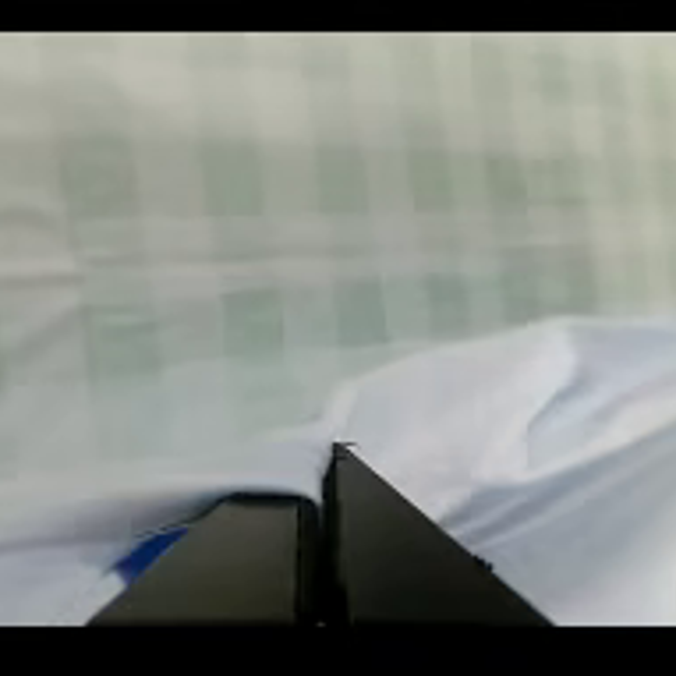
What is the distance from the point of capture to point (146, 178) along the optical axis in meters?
0.420

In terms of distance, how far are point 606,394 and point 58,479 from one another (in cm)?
44.0

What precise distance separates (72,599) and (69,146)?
0.207m

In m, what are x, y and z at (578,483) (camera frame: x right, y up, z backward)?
(0.177, -0.107, -0.628)

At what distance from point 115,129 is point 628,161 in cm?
46.5

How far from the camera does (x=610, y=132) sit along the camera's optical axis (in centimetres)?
69.9

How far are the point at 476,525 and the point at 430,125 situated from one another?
0.263 meters

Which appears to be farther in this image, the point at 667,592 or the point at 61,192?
the point at 667,592

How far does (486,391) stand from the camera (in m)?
0.571

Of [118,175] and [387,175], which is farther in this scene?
[387,175]

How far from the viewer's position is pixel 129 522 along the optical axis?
0.396 metres

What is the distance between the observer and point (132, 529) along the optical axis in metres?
0.397

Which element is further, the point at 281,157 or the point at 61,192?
the point at 281,157

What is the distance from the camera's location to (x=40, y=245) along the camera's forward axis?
1.255 ft

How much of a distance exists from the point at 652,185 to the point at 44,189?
0.541 metres

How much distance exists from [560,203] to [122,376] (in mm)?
385

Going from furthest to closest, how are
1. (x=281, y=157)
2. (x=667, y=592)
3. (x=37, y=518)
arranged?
(x=667, y=592) → (x=281, y=157) → (x=37, y=518)

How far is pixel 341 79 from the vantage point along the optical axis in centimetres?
50.9

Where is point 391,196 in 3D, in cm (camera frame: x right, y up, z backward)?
(3.3, 8.8, -53.0)

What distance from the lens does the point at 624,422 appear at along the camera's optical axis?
675 millimetres

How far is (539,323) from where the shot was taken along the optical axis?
616 mm

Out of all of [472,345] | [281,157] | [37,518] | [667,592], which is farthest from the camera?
[667,592]

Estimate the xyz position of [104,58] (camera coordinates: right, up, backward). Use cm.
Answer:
(-11.3, 13.5, -41.1)
